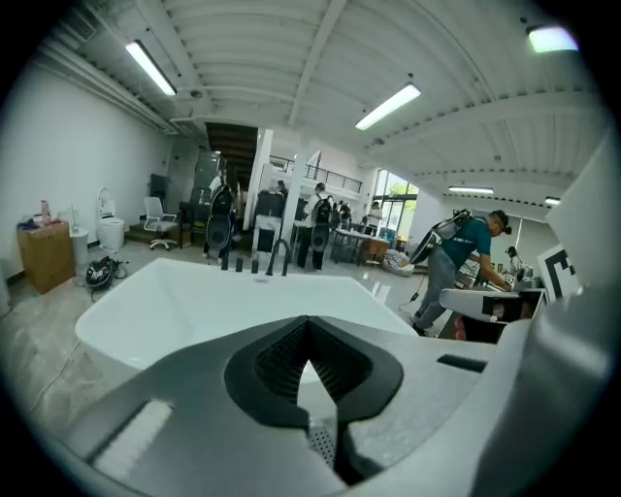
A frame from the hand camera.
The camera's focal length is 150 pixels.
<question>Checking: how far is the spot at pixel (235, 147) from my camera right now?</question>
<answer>3.04 m.</answer>
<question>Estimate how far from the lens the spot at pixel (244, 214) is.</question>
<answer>3.01 m.</answer>
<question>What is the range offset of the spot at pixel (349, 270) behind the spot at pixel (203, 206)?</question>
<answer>0.72 m.</answer>
